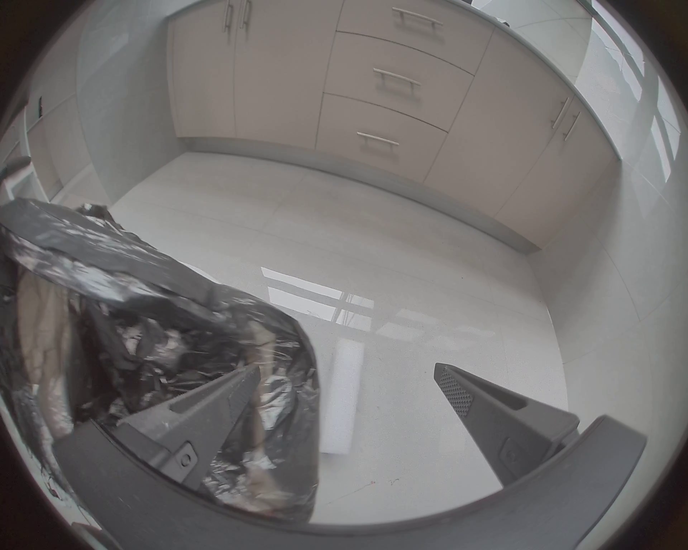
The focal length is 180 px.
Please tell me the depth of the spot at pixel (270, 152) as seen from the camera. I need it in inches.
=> Roughly 27.9 in from the viewpoint.
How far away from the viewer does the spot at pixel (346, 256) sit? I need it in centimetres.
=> I'd estimate 50.9 cm.
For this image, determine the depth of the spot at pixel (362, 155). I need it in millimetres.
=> 631 mm from the camera.
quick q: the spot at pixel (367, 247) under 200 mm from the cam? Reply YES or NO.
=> NO
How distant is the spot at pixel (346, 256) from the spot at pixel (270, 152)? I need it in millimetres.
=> My estimate is 640 mm.
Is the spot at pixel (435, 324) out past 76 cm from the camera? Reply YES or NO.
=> NO
